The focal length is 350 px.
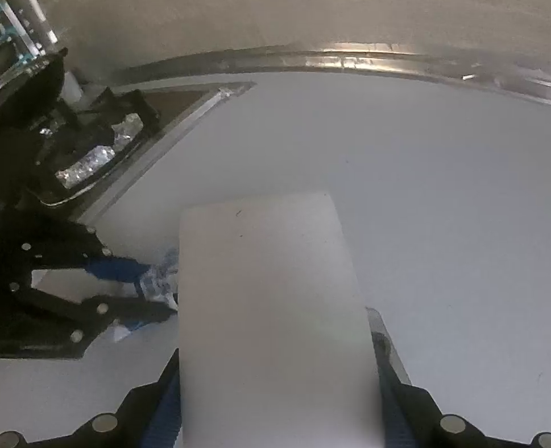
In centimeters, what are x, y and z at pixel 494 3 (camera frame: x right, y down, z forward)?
(21.1, -22.7, 24.5)

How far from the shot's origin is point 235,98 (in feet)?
1.48

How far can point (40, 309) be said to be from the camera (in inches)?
6.64

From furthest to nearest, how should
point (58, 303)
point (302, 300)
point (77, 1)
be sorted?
point (77, 1) → point (58, 303) → point (302, 300)

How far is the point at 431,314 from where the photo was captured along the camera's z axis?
17.7cm

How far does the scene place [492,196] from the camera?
218 millimetres

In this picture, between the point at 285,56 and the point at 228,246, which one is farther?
the point at 285,56

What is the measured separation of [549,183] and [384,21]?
255 millimetres

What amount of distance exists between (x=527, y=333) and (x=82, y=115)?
2.942ft

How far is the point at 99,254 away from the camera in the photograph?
0.24 meters

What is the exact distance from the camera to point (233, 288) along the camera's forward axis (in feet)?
0.40

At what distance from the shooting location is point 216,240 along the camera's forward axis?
5.39 inches

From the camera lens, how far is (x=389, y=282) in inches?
7.83

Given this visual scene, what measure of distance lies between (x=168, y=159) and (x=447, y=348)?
34.6 cm

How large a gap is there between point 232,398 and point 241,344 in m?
0.02

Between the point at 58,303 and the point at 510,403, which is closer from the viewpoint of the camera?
the point at 510,403

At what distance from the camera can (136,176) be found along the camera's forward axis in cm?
38.7

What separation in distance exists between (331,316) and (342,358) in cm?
1.5

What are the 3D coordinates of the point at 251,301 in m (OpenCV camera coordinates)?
(-0.008, 0.026, 0.117)

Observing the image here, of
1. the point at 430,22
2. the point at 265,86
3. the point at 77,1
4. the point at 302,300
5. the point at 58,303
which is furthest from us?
the point at 77,1

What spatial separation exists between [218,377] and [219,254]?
0.157 ft

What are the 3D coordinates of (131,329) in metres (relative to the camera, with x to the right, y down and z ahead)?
(-0.104, 0.073, 0.228)

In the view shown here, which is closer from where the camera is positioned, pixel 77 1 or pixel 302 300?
pixel 302 300
